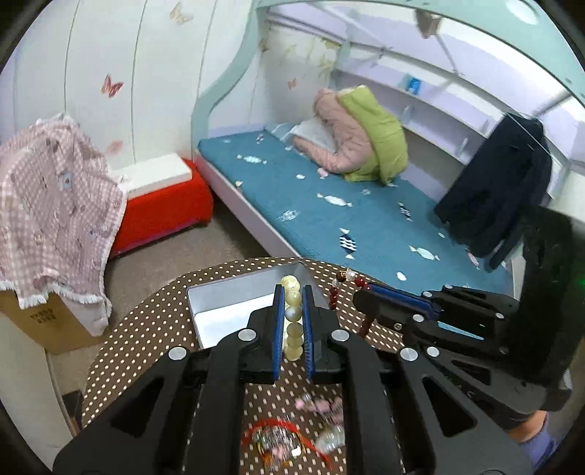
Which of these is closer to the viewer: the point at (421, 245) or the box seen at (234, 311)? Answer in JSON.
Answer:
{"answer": "box seen at (234, 311)"}
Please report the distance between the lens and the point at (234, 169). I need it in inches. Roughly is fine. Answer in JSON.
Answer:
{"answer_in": 42}
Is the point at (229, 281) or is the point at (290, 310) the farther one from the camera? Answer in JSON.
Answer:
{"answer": "point at (229, 281)"}
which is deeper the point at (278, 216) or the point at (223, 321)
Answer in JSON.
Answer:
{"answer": "point at (278, 216)"}
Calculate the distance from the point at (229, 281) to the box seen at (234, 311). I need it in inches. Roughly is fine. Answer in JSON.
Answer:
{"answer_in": 2}
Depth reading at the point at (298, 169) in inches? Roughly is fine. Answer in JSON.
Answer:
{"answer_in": 48}
